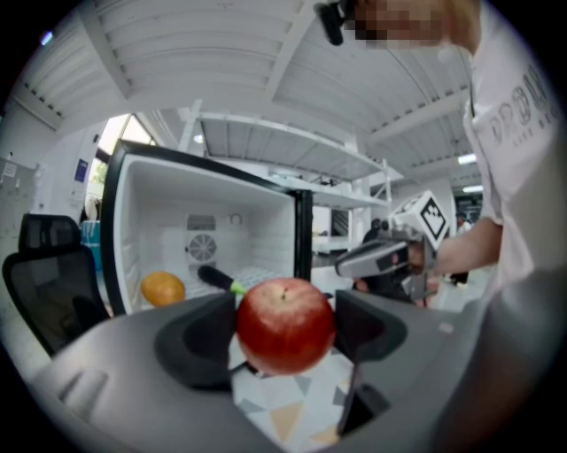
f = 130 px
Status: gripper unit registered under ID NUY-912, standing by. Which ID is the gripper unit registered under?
NUY-912
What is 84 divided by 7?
12
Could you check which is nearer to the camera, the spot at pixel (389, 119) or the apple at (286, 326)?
The apple at (286, 326).
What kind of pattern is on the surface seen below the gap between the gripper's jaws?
It has a pattern of geometric shapes, including grey and tan triangles, on a white background.
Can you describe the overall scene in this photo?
A gripper holds a round red fruit in front of an open white compartment with a dark frame, which has a yellow-orange fruit and a dark purple vegetable with a green stem near it. A person in a white top stands on the right, near another handheld device with a black-and-white marker. Behind them are white metal shelves under a white ceiling with beams.
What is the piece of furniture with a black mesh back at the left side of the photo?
It is an office chair with a headrest.
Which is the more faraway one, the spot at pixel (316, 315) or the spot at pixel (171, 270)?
The spot at pixel (171, 270).
